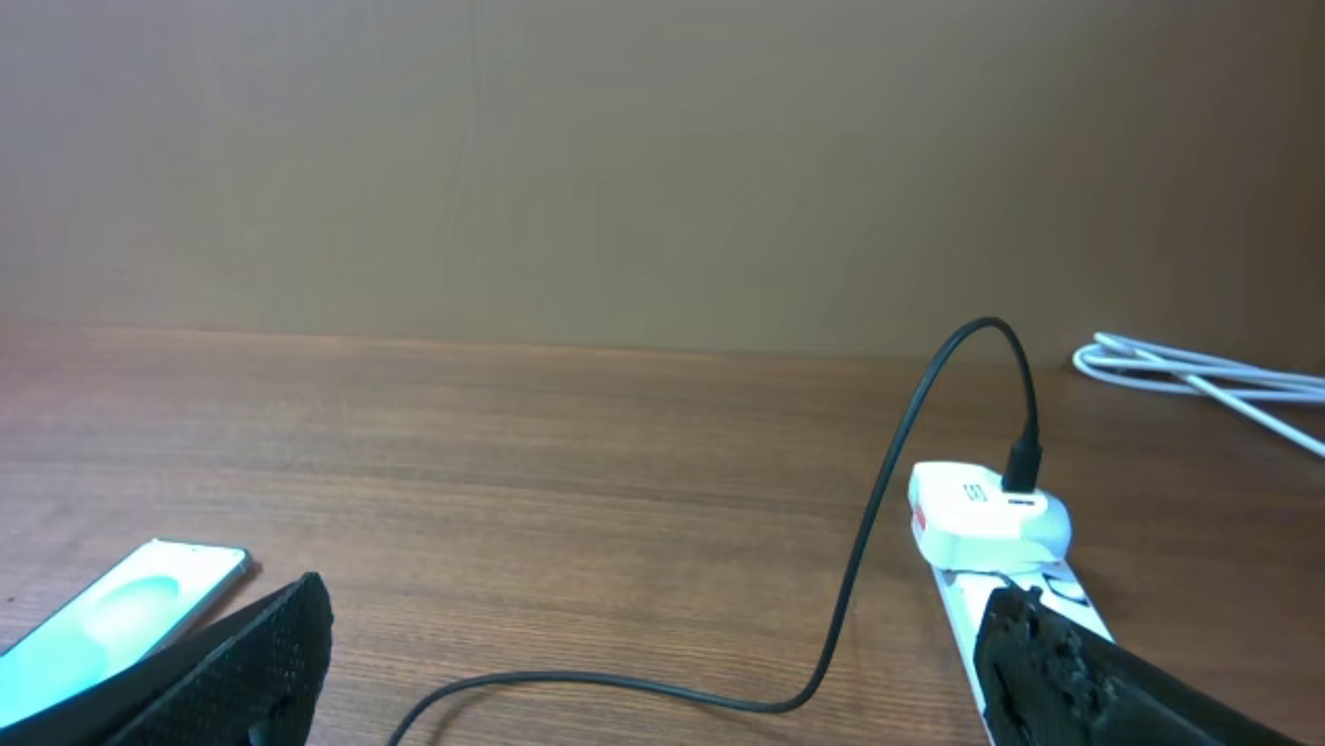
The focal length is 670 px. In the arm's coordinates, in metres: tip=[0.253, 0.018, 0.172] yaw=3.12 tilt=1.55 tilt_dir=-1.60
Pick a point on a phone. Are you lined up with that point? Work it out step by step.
Phone: at (135, 610)
Spot straight below the gripper: below the image
Gap right in the image ≈ -0.259 m
Gap up in the image ≈ 0.175 m
Image right, in the arm's axes = (cos(yaw), sin(yaw)) = (cos(3.12), sin(3.12)) = (-1.000, 0.022)
Image up, in the arm's axes = (-sin(yaw), cos(yaw)) = (-0.022, -1.000)
Move = gap right × image right + gap up × image up = -0.259 × (-1.000, 0.022) + 0.175 × (-0.022, -1.000) = (0.255, -0.181) m
Target = tip + move = (0.253, 0.018) + (0.255, -0.181) = (0.508, -0.163) m
Length of the move = √(0.255² + (-0.181)²) = 0.313 m
Lined up (within 0.02 m)? 0.313 ≥ 0.02, so no
